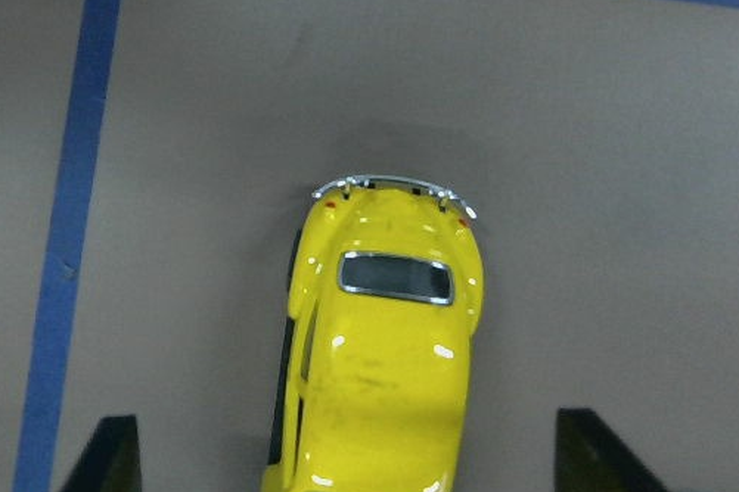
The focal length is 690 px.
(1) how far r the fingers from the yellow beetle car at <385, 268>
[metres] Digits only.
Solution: 0.040
